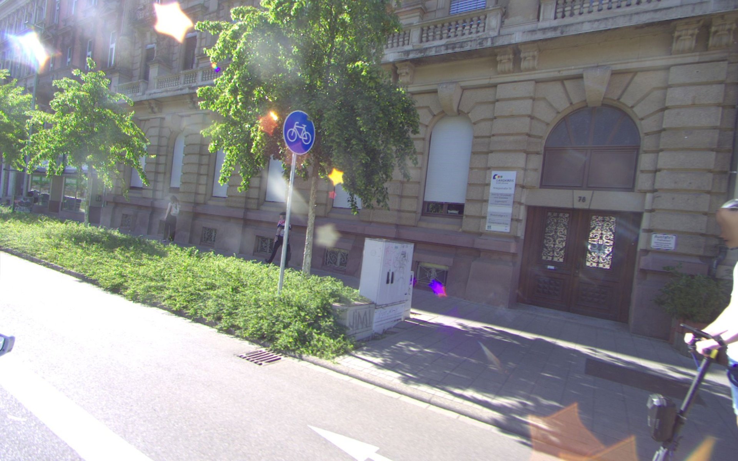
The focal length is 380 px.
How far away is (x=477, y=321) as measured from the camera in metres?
7.61

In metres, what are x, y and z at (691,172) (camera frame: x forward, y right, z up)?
(7.70, 6.51, 1.33)

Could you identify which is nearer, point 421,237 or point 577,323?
point 577,323

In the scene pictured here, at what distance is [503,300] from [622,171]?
3.90m

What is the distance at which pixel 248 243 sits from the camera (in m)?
14.6

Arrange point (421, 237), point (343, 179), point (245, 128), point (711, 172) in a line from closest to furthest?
1. point (343, 179)
2. point (245, 128)
3. point (711, 172)
4. point (421, 237)

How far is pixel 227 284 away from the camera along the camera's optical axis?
20.9 ft

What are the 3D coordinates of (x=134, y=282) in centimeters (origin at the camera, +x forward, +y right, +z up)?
(707, -440, -75)

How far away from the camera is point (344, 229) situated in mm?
12200

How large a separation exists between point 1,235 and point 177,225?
6024 mm

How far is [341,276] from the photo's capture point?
11.9m

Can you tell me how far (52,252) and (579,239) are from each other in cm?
1274

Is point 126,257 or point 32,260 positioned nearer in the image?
point 126,257

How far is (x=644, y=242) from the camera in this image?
813 cm

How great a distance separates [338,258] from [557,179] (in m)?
6.79

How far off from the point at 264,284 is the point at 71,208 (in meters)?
25.0

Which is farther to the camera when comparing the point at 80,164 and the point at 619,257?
the point at 80,164

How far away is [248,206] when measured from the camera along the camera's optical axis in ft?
48.5

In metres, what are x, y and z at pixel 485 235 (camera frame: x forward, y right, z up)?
(9.82, 2.97, 0.13)

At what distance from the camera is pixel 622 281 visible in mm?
8721

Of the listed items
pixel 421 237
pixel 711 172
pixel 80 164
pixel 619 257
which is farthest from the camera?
pixel 80 164

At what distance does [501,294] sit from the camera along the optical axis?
9381 millimetres

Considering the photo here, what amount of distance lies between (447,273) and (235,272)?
5.82m
